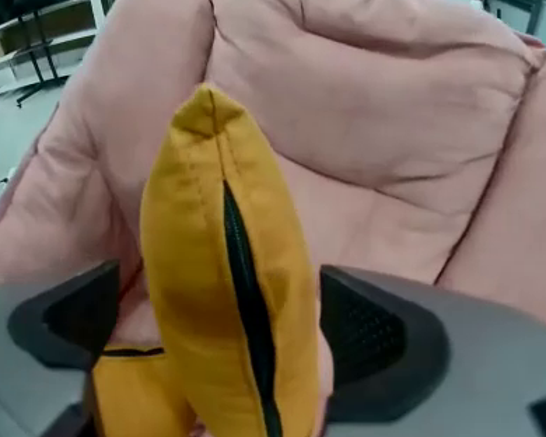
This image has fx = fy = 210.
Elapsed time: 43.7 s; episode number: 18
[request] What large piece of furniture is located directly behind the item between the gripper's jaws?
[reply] A pink cushioned seat
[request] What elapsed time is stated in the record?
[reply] 43.7 s
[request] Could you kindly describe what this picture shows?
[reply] The picture shows a yellow fabric item with a black zipper between the dark-padded jaws of a gripper, with a padded pink seat behind it.
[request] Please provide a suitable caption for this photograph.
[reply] A yellow fabric item with a dark zipper stands before a pink cushioned seat.
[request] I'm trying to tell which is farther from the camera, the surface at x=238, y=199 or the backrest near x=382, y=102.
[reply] The backrest near x=382, y=102.
